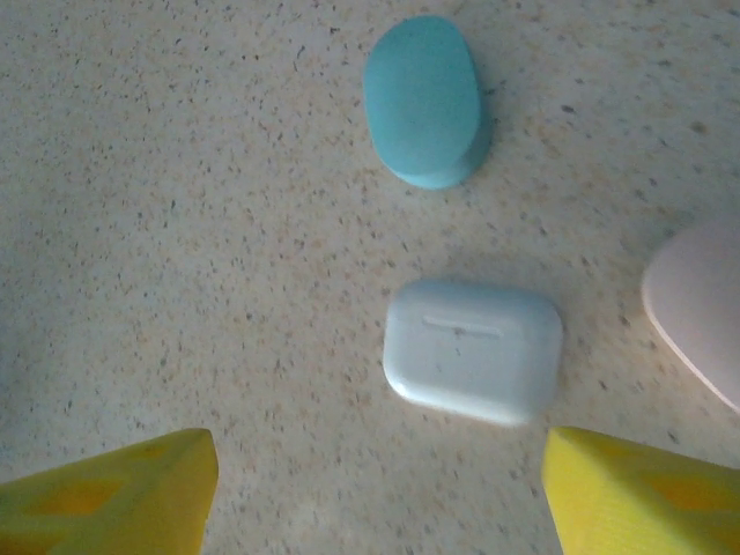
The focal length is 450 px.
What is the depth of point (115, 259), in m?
0.261
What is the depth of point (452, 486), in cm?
16.8
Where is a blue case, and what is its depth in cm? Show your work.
Location: (422, 98)
Endpoints: (398, 25), (451, 186)
Apparent size = √((451 − 398)² + (186 − 25)²) = 169 px
Real size ≈ 6.1 cm
Distance from the camera = focal length × real size ÷ apparent size = 450 × 6.1 ÷ 169 = 16.2 cm
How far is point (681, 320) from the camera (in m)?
0.120
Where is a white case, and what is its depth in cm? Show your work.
Location: (472, 350)
Endpoints: (386, 335), (559, 365)
Apparent size = √((559 − 386)² + (365 − 335)²) = 176 px
Real size ≈ 5.8 cm
Distance from the camera = focal length × real size ÷ apparent size = 450 × 5.8 ÷ 176 = 14.8 cm
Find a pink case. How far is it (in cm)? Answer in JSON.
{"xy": [700, 318], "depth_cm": 11.7}
